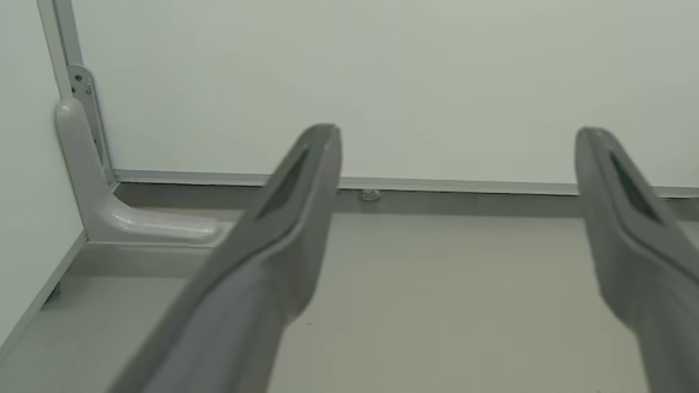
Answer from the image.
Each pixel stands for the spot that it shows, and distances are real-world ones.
distance from pixel [338, 348] to pixel [136, 158]? -> It's about 39.6 cm.
How far is pixel [417, 206] from where the picture was taken? -> Roughly 94.9 cm.
How far from the camera would you say pixel [295, 224] is? -> Approximately 8.8 cm.
Ranking pixel [136, 158] and pixel [338, 348] by distance from the camera, which comes out farther? -> Pixel [136, 158].
Could you estimate how far pixel [48, 303] is from the camera? -> Approximately 80.7 cm.
Report the depth value at pixel [365, 10]. -> Roughly 72.4 cm from the viewpoint.
Is pixel [54, 65] nearer than 38 cm to the camera or not? -> no
